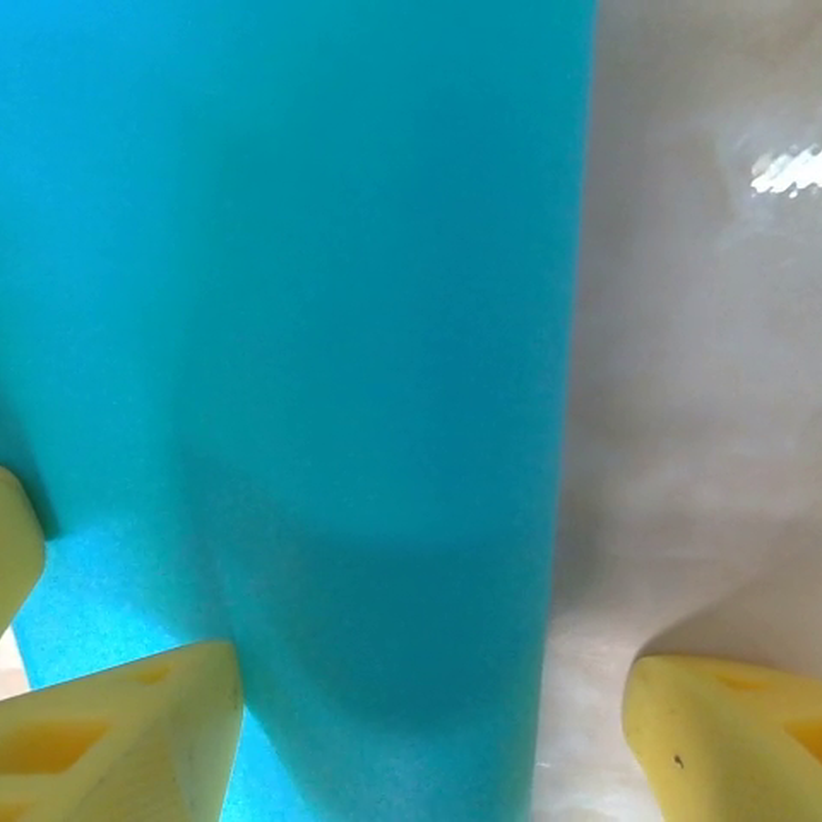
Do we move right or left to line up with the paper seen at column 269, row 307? left
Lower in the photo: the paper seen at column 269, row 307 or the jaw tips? the jaw tips
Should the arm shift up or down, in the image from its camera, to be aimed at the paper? up
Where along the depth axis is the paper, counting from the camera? approximately 2.8 inches
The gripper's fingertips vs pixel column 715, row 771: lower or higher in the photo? higher
